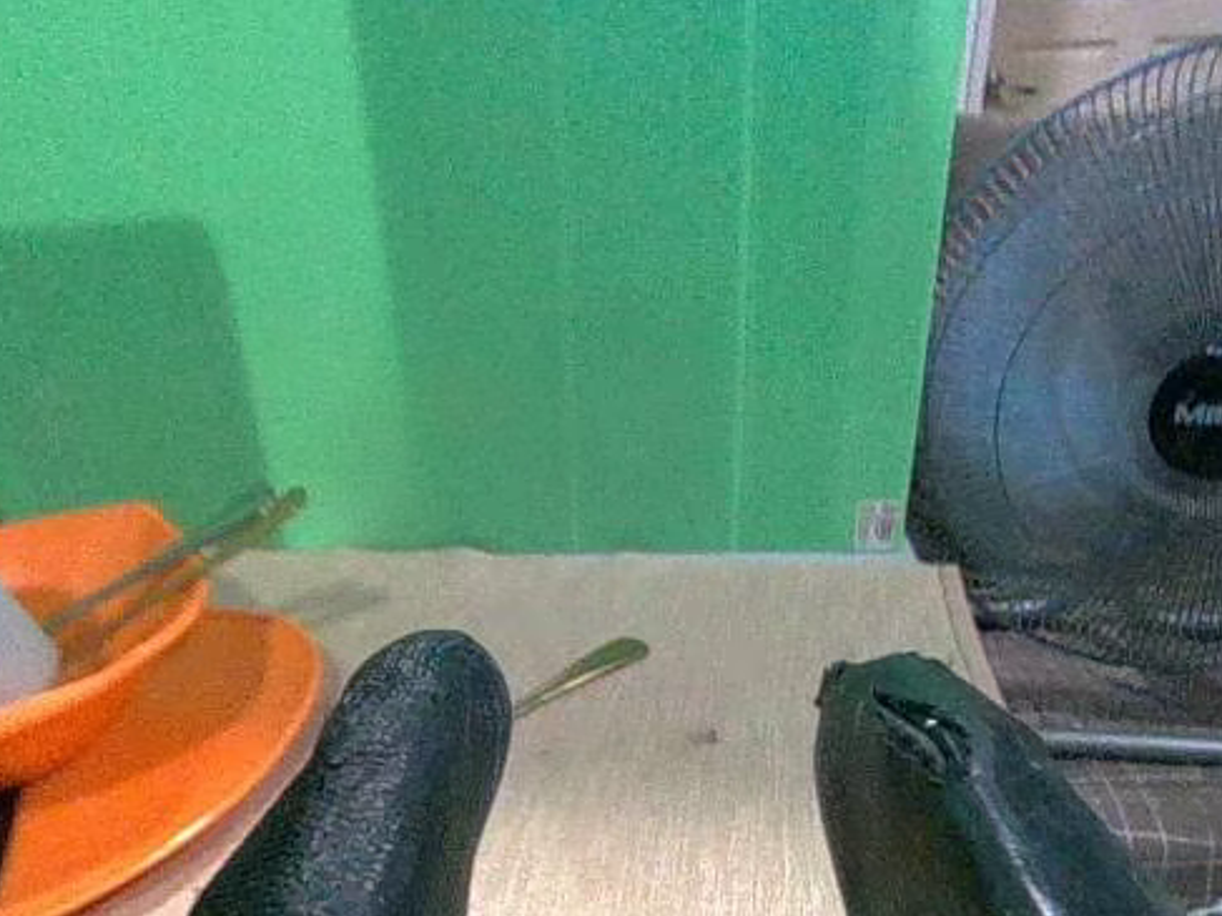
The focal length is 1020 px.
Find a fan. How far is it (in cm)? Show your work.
Pixel: (1142, 447)
Edge pixels: (1137, 69), (1137, 666)
Apparent size = 666 - 69 = 597 px
True size ≈ 44.3 cm
Depth = focal length · true size / apparent size = 1020 · 44.3 / 597 = 75.7 cm
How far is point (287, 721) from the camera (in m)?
0.40
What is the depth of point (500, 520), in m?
0.53
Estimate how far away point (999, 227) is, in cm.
69.3
